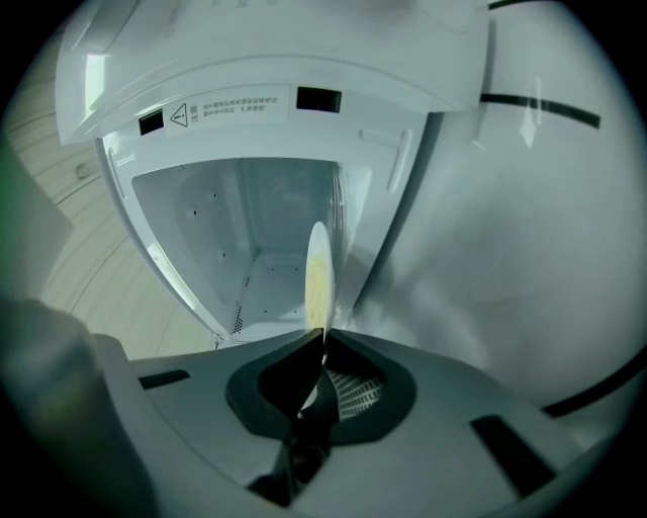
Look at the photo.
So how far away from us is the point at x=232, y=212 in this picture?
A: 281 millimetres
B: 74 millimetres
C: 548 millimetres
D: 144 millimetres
A
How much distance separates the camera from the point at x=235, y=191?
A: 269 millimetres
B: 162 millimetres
A
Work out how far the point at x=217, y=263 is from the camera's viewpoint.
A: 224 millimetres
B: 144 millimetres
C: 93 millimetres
A
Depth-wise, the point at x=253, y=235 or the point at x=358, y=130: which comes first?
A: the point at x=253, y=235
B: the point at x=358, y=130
B
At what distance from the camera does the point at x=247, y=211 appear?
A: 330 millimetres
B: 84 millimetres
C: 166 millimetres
A
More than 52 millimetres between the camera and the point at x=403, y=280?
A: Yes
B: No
A
